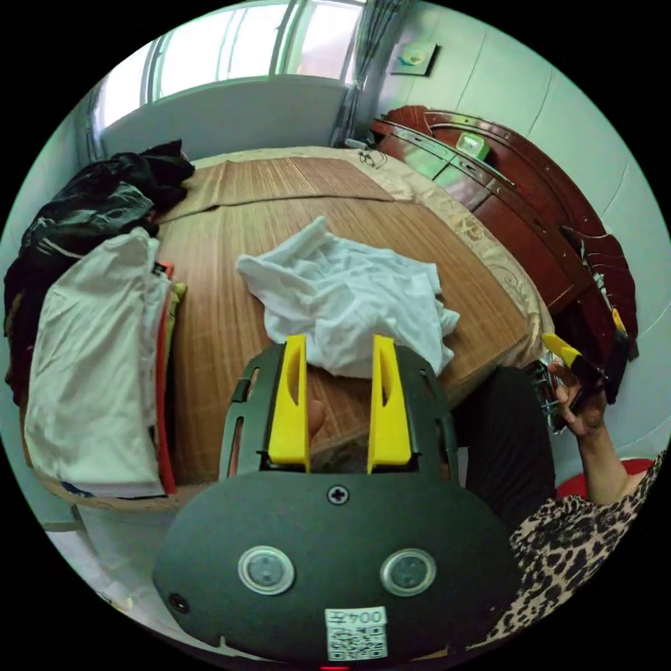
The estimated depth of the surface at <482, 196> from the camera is 76.8 centimetres.
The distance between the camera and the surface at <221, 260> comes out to 45.6 centimetres.
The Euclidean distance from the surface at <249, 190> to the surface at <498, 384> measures 115.8 centimetres.
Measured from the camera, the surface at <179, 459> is 24.4 centimetres away.
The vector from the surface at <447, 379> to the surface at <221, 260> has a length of 65.6 centimetres.
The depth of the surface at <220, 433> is 29.0 centimetres.
